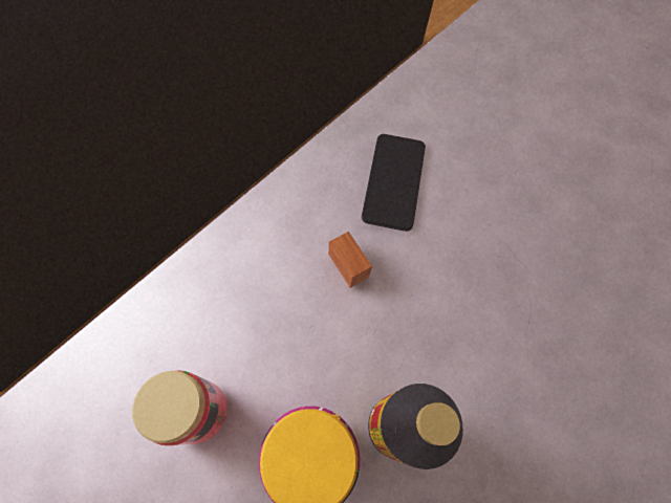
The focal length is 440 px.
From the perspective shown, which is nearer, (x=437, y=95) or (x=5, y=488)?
(x=5, y=488)

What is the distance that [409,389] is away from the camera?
0.390 m

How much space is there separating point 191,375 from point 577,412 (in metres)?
0.439

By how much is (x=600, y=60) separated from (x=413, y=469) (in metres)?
0.703

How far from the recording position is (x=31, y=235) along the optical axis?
2.790 ft

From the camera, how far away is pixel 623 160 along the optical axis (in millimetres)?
657

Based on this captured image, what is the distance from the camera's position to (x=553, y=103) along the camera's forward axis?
69.4cm

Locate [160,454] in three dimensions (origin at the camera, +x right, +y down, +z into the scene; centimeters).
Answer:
(-19.3, 22.5, 49.0)

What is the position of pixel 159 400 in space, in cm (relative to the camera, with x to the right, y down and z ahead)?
(-16.1, 13.7, 40.5)

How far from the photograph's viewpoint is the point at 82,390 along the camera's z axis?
512 millimetres

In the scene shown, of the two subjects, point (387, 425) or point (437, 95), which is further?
point (437, 95)

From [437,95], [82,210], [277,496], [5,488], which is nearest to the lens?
[277,496]

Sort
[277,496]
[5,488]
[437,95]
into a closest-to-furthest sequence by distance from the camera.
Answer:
[277,496] → [5,488] → [437,95]

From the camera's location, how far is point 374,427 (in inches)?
17.46

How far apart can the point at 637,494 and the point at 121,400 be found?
1.935ft

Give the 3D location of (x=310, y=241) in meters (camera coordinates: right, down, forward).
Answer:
(-0.033, -0.013, 0.592)

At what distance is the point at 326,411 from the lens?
0.399 metres

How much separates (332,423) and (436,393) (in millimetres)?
93

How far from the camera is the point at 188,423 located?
1.307 ft

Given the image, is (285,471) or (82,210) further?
(82,210)

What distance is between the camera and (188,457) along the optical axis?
48.9 cm

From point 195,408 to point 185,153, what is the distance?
75.7cm

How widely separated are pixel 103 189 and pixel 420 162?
65.9 centimetres
